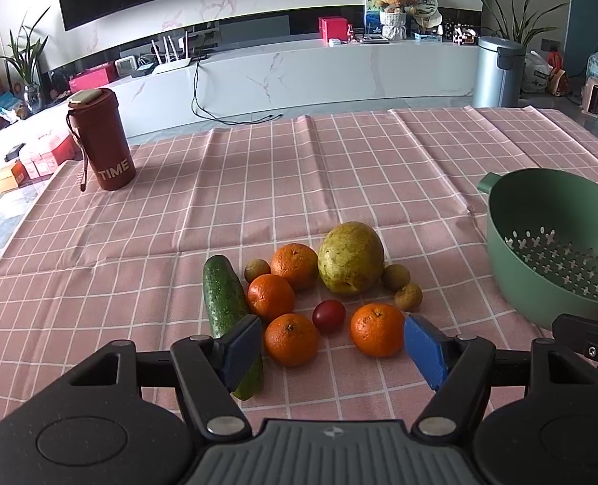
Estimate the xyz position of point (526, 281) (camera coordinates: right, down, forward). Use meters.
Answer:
(0.172, 0.030, 0.234)

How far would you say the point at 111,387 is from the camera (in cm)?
6.9

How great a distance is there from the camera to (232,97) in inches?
65.88

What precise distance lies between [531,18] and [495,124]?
1.719 meters

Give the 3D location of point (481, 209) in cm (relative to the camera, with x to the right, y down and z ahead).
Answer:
(22.4, -4.1, 40.4)

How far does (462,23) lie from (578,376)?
228.0cm

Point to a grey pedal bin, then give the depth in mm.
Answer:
[499, 71], 1351 mm

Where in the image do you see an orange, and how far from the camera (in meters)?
[376, 329], 0.263 meters

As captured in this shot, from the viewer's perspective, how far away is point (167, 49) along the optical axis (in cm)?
164.8

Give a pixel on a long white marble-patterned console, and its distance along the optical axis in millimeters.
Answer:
(311, 71), 1629 millimeters

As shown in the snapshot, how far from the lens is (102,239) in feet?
1.442

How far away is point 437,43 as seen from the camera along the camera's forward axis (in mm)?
1574

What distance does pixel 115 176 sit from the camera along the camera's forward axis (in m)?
0.520

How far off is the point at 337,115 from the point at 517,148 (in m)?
0.332

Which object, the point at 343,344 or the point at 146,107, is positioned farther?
the point at 146,107

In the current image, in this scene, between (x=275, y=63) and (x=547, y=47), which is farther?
(x=547, y=47)

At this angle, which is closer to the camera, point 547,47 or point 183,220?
point 183,220

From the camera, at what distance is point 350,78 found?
5.480 feet

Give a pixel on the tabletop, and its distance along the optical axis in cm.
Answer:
[137, 228], 45.1 cm

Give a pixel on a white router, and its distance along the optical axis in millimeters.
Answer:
[172, 64], 1607 millimeters

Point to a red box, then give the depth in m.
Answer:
[333, 29], 1.629 m

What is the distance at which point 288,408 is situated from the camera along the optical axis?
0.843ft

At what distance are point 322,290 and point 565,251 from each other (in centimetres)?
28.8
